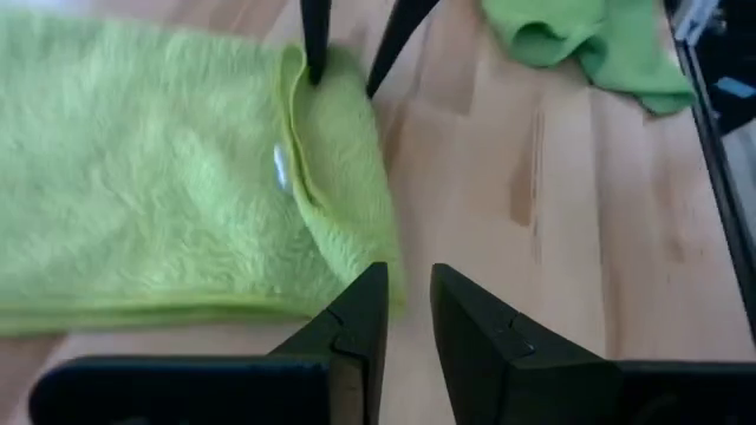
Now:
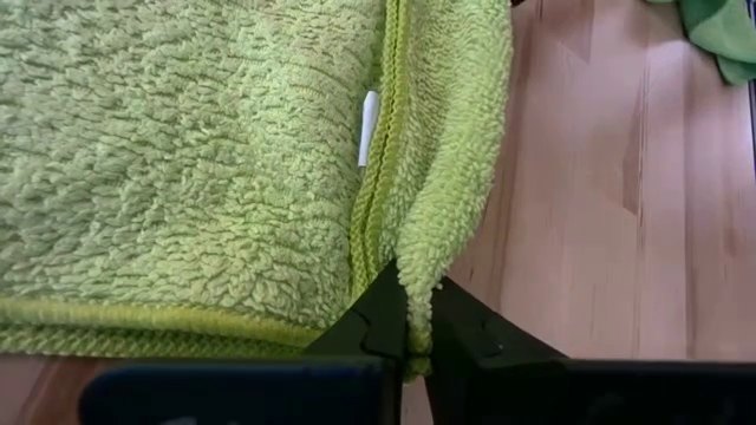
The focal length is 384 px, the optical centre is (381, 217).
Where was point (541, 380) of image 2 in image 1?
on the gripper
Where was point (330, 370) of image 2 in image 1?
on the gripper
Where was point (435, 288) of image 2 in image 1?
on the gripper
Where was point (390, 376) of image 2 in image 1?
on the gripper
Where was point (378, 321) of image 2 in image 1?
on the gripper
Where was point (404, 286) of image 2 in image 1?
on the gripper
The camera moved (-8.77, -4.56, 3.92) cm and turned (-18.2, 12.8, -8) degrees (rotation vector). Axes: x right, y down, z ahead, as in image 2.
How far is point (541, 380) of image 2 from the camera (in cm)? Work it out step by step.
Same point in image 1: it moves with the camera, so can't triangulate
Depth by eye ≈ 4.1 cm
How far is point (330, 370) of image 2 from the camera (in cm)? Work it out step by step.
Same point in image 1: it moves with the camera, so can't triangulate
Depth by eye ≈ 3.5 cm
